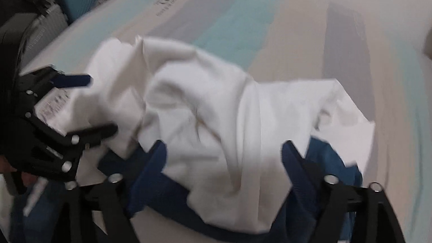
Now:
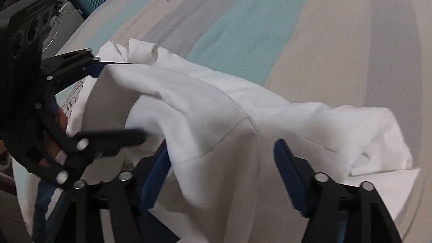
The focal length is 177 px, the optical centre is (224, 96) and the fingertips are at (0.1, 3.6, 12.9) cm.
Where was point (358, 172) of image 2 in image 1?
[324, 127]
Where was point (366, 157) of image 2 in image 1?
[327, 115]
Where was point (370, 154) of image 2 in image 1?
[329, 112]
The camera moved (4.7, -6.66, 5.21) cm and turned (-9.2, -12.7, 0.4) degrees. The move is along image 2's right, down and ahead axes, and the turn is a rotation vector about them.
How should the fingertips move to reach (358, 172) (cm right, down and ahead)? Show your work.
Same point in image 1: (324, 127)
Lens distortion: too large to triangulate
Depth: about 11.6 cm
Right of the camera: about 12.4 cm
Down from the camera: about 7.0 cm
From the fingertips = (right, down, depth) - fingertips = (12.4, 7.0, 11.6) - (0.1, 3.6, 12.9) = (12.3, 3.4, -1.3) cm
Between the fingers? no
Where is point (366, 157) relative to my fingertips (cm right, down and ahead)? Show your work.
Same point in image 1: (327, 115)
Lens distortion: too large to triangulate
Depth: about 11.9 cm
Right of the camera: about 13.5 cm
Down from the camera: about 5.8 cm
From the fingertips = (right, down, depth) - fingertips = (13.5, 5.8, 11.9) - (0.1, 3.6, 12.9) = (13.4, 2.2, -1.0) cm
Between the fingers? no
